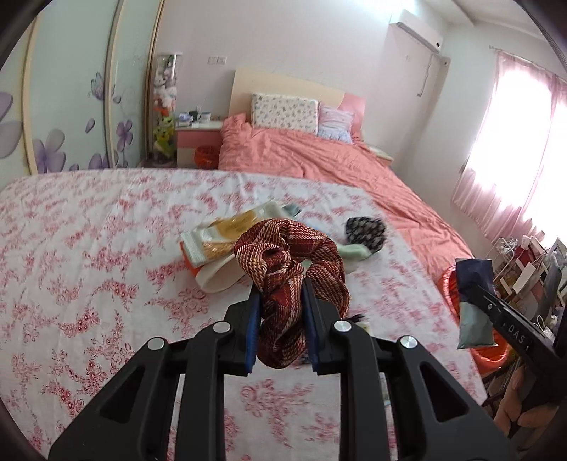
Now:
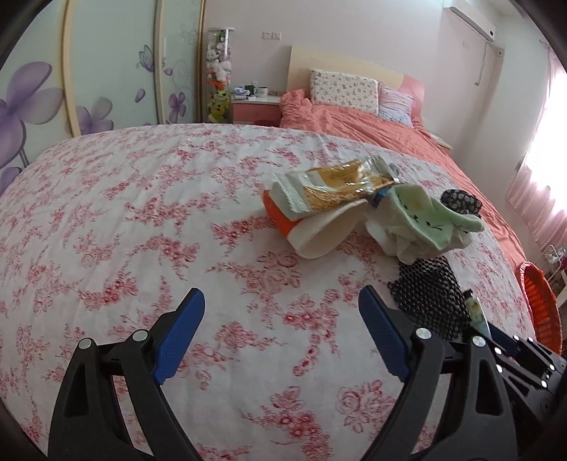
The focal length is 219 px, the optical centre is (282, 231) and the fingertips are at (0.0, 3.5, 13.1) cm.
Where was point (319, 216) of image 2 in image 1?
[214, 263]
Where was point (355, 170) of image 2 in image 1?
[249, 219]
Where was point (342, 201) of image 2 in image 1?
[230, 251]
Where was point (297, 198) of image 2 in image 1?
[197, 252]
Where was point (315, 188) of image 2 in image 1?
[211, 242]
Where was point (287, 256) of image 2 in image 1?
[199, 291]
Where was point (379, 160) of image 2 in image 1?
[272, 206]
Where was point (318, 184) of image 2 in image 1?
[215, 237]
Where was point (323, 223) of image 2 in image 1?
[216, 268]
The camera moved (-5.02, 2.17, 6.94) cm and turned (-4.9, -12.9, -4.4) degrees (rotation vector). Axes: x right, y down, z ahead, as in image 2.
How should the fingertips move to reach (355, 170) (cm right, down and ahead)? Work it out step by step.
In image 1: (249, 219)
Lens distortion: too large to triangulate
Depth by eye ≈ 19.8 cm
Right of the camera ≈ 7.1 cm
Down from the camera ≈ -5.9 cm
From the fingertips = (right, down, depth) − fingertips = (7.1, -5.9, 19.8) − (0.0, 3.5, 13.1) = (7.1, -9.4, 6.7) cm
Between the fingers? no
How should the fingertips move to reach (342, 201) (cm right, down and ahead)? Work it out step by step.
In image 1: (230, 251)
Lens distortion: small
Without the rotation = (230, 251) rotated by (4.9, 12.9, 4.4) degrees = (280, 230)
Disparity in x = 280 − 342 = -62 px
Pixels from centre = 280 − 282 = -2 px
Depth = (focal length × move right − pixels from centre × move ahead) / disparity = (219 × (-5.02) − (-2) × 6.94) / (-62) = (-1099.38 − (-13.88)) / (-62) = -1085.5 / (-62) = 17.5 cm
Right of the camera ≈ 5.0 cm
Down from the camera ≈ -2.5 cm
From the fingertips = (right, down, depth) − fingertips = (5.0, -2.5, 17.5) − (0.0, 3.5, 13.1) = (5.0, -6.0, 4.4) cm
Between the fingers? no
